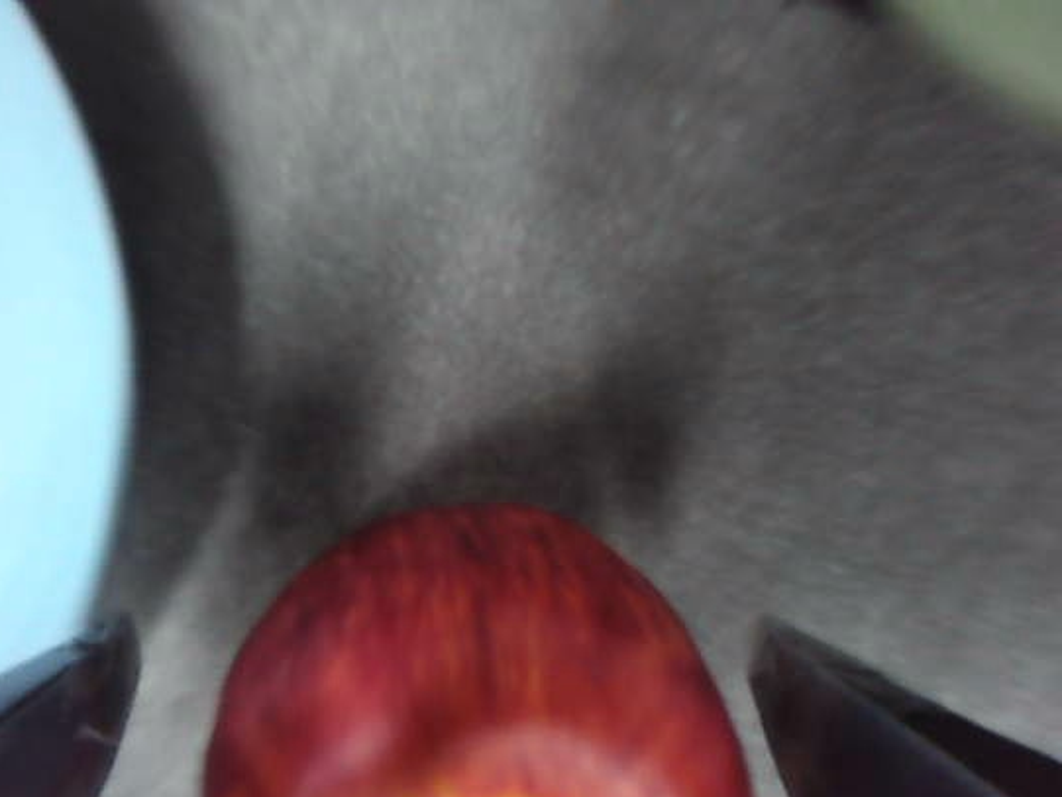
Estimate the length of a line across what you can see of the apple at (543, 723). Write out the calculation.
Real span ~ 5.9 cm
Edges: (216, 723), (731, 723)
Apparent span = 731 - 216 = 515 px
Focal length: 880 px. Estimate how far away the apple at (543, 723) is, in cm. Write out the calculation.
Distance from the camera = focal length * real span / apparent span = 880 * 5.9 / 515 = 10.1 cm
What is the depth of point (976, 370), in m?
0.154
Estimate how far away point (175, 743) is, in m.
0.161
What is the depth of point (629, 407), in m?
0.154
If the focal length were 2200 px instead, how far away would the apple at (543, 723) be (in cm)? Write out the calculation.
Distance from the camera = focal length * real span / apparent span = 2200 * 5.9 / 515 = 25.2 cm
